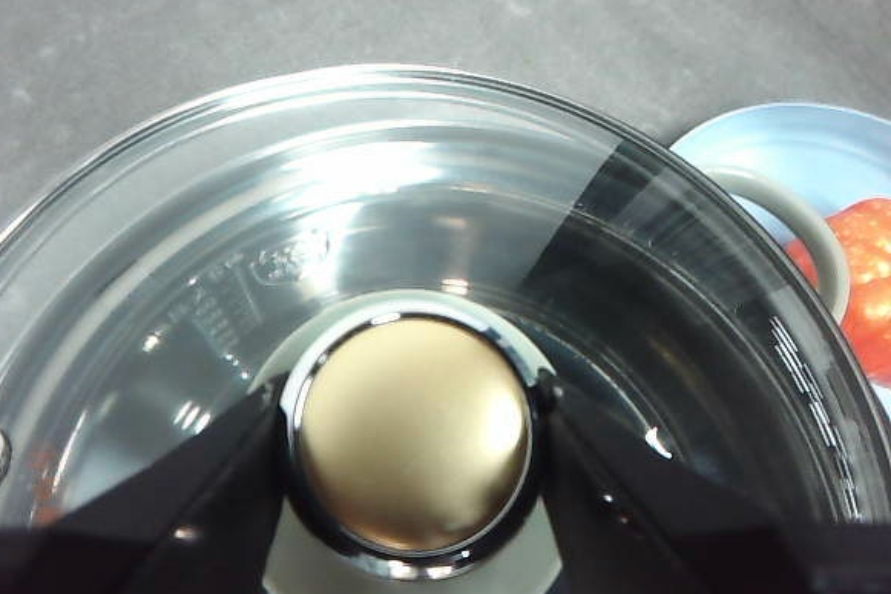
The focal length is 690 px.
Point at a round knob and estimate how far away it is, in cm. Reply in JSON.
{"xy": [416, 418], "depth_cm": 11.2}
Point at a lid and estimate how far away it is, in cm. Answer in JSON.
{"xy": [129, 307], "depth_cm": 17.1}
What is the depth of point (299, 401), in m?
0.11
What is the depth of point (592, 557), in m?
0.10
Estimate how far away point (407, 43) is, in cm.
42.1
